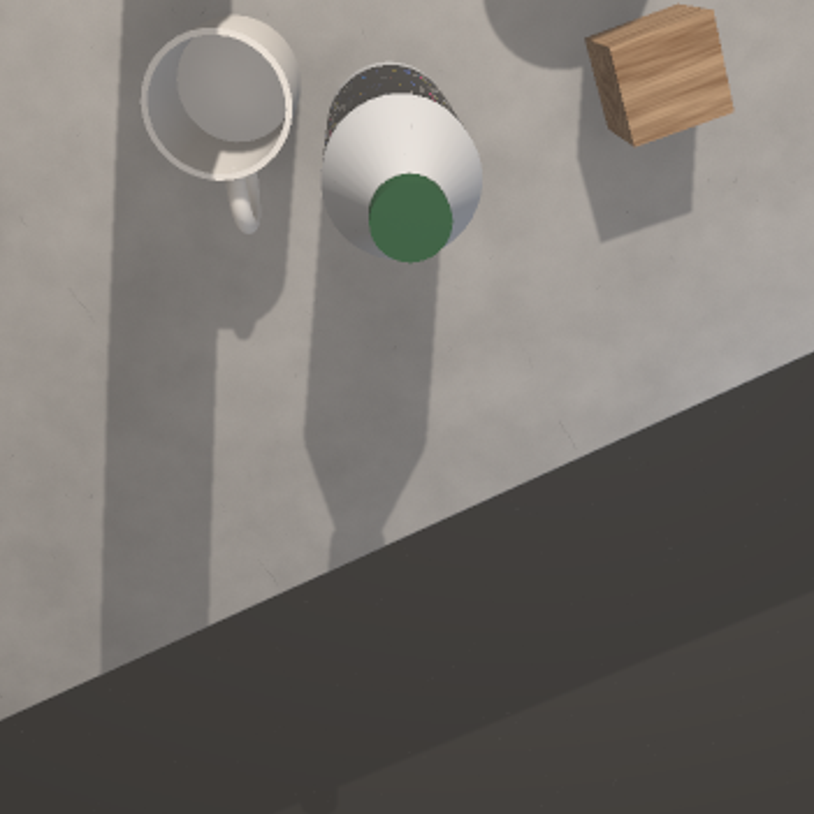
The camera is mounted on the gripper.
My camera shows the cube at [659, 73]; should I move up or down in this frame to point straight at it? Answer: up
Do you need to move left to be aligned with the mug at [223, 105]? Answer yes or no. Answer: Yes.
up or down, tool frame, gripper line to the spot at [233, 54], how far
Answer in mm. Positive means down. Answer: -17
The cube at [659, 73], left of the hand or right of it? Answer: right
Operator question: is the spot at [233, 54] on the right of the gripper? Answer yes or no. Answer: No.
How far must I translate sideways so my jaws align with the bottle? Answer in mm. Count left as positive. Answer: 3
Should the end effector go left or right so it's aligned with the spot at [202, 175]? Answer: left
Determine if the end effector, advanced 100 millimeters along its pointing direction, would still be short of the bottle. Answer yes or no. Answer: Yes.
